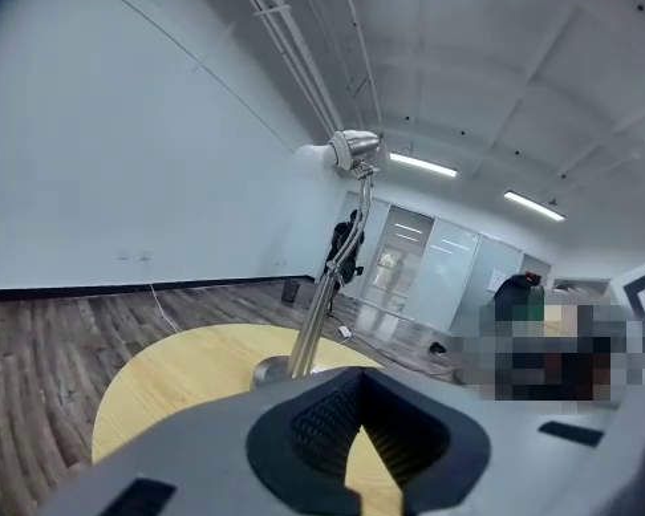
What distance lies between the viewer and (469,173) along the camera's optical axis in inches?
140.92

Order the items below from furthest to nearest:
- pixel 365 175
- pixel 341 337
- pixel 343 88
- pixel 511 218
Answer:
pixel 511 218 > pixel 343 88 > pixel 341 337 > pixel 365 175

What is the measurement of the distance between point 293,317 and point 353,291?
2426mm

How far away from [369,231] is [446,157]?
94.58 inches

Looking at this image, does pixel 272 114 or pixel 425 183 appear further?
pixel 425 183

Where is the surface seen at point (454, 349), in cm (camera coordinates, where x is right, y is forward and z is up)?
(222.5, 276.9, -159.0)

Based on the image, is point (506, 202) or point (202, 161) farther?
point (506, 202)

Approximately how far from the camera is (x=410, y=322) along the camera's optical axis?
12.721 feet

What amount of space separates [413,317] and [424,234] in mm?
1921

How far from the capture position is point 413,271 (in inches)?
163.11

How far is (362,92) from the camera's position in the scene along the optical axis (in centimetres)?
291.7

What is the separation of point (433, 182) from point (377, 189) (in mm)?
1333

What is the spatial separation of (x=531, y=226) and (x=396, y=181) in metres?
3.44

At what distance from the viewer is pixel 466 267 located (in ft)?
12.05

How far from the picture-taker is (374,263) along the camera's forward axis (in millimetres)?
4481

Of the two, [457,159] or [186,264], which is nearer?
[186,264]

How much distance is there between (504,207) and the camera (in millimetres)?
3361

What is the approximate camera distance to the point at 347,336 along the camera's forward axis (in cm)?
229.6

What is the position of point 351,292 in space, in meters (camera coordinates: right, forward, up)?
(0.662, 4.639, -0.817)

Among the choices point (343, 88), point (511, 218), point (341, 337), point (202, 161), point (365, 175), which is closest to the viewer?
point (365, 175)

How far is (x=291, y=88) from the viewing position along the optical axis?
2.43 meters

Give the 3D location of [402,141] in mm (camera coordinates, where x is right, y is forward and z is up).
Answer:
(1641, 3756, 2555)

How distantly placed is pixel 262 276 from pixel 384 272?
2.62 meters
